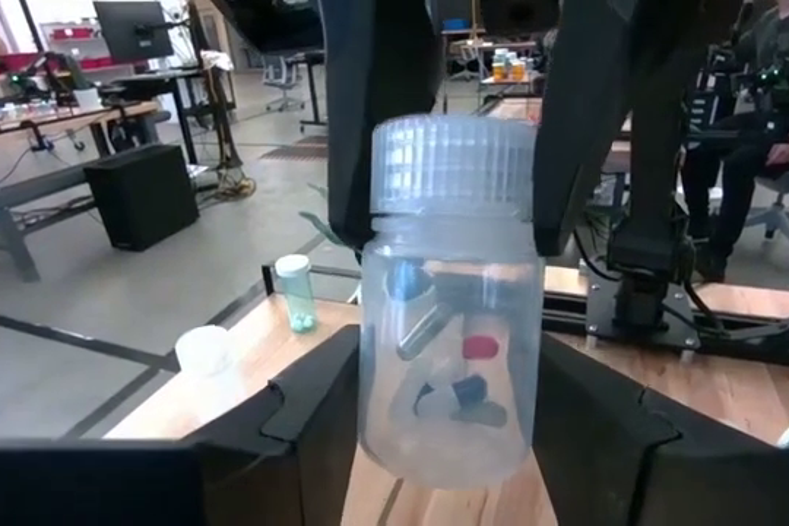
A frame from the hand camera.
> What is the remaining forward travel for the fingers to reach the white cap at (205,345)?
16.3 centimeters
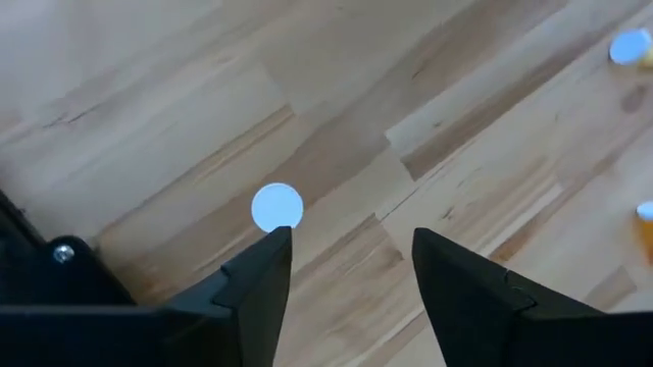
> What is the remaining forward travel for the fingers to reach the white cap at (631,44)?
20.4 centimeters
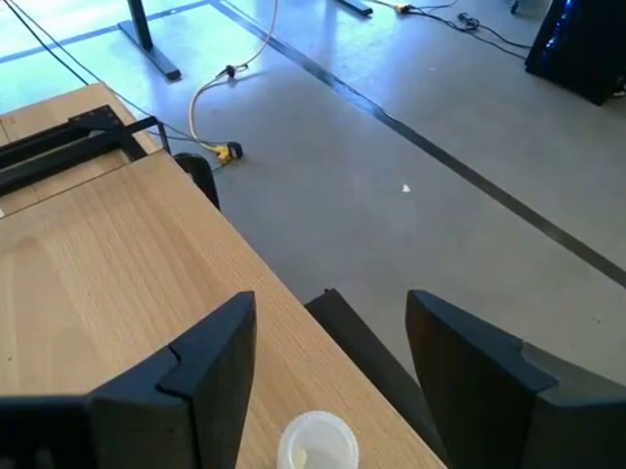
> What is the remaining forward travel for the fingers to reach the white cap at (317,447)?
3.0 centimeters
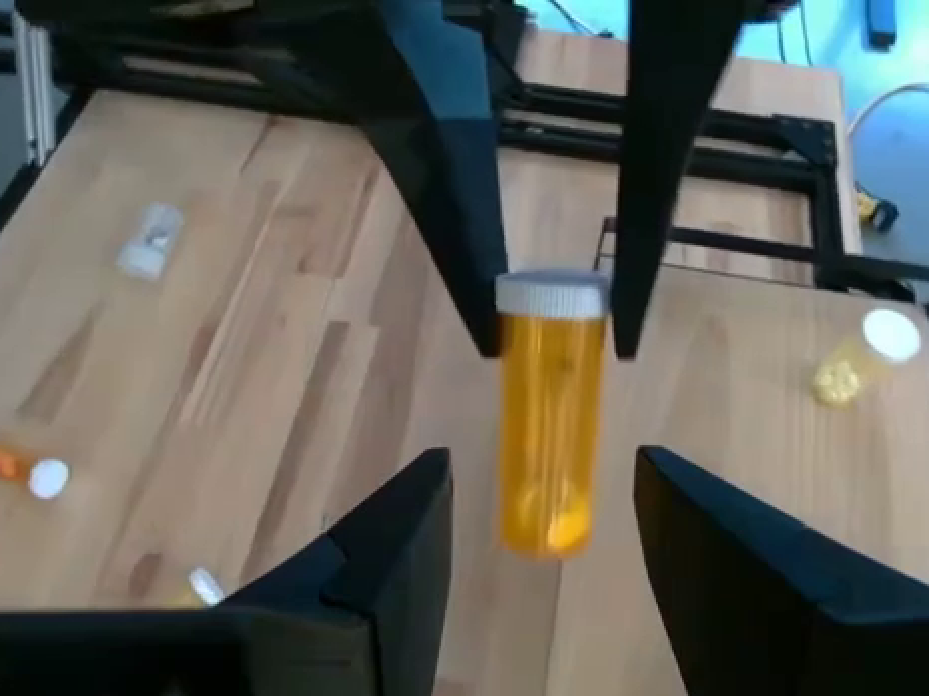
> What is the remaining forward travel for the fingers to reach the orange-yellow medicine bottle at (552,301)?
3.5 centimeters
